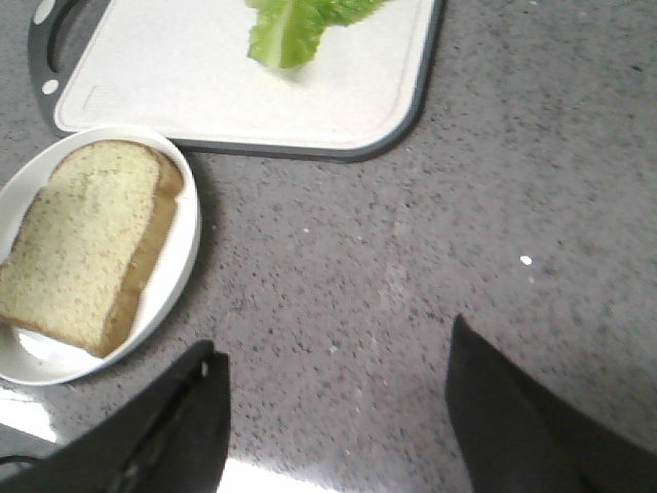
[INFO] farther object (pixel (238, 112) | pixel (27, 453)): pixel (238, 112)
[INFO] measured depth of pixel (330, 443): 25.7 centimeters
[INFO] distance camera to pixel (81, 66): 44.2 centimeters
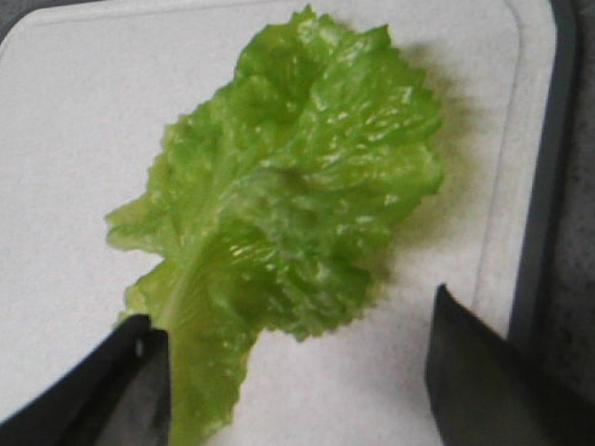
[INFO] farther object (pixel (16, 34) | pixel (318, 354)): pixel (16, 34)
[INFO] measured depth of pixel (55, 120): 28.6 centimeters
[INFO] distance camera to pixel (340, 47): 18.6 centimeters
